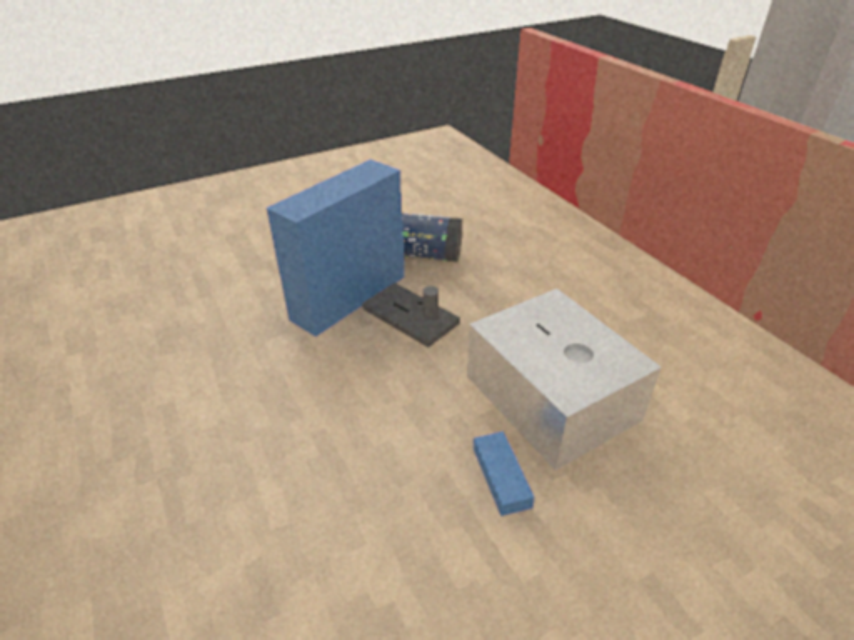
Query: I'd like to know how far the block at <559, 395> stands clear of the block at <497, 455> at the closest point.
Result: 2 cm.
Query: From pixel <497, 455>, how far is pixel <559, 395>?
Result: 8 cm.
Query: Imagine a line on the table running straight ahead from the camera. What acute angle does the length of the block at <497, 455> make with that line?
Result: 15 deg.
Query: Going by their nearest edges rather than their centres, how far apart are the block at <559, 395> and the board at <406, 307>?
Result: 6 cm.
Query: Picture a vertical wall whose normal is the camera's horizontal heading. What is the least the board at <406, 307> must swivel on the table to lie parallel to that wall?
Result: 42 deg.
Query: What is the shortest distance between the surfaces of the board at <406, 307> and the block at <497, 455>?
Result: 15 cm.
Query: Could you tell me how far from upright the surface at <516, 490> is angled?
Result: 89 deg.
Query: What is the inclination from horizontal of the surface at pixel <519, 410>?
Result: 90 deg.
